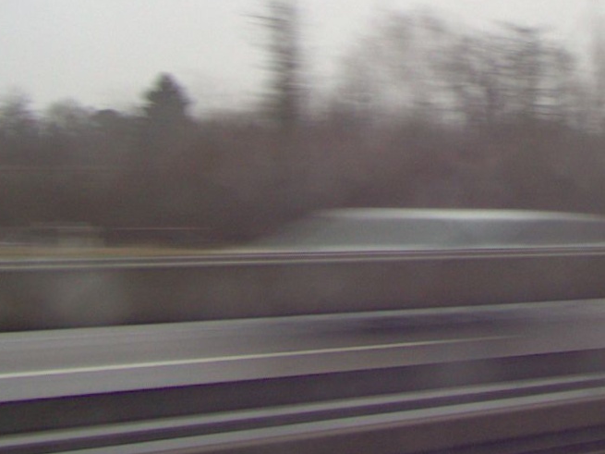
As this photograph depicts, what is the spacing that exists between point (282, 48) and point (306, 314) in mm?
52629

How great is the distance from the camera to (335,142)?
48.7 meters

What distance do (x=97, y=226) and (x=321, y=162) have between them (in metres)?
13.3

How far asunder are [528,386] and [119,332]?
1812mm

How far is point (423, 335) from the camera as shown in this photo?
11.5 ft

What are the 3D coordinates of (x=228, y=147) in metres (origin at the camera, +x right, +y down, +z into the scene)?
(-3.75, -4.05, 48.84)

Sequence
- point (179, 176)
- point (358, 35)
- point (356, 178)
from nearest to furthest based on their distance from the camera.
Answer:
point (356, 178)
point (179, 176)
point (358, 35)

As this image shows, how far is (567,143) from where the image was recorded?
46.3 metres

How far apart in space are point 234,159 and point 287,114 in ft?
24.1

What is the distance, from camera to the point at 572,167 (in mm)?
45195

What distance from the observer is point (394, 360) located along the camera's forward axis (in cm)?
390

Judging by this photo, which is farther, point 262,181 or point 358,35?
point 358,35

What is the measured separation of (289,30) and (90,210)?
15042mm

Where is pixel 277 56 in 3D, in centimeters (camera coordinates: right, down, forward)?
(-138, -973, 5465)

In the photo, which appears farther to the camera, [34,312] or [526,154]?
[526,154]

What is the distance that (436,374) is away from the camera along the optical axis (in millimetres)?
4007

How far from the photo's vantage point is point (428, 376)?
13.1ft

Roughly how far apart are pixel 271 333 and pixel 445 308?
28.1 inches

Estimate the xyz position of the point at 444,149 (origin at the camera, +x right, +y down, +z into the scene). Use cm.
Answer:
(755, -395, 4767)

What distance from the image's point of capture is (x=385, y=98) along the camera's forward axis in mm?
64988

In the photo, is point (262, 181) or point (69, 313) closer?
point (69, 313)

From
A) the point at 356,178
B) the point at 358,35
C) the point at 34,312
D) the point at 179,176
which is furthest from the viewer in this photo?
the point at 358,35

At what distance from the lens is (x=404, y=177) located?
47.7 m
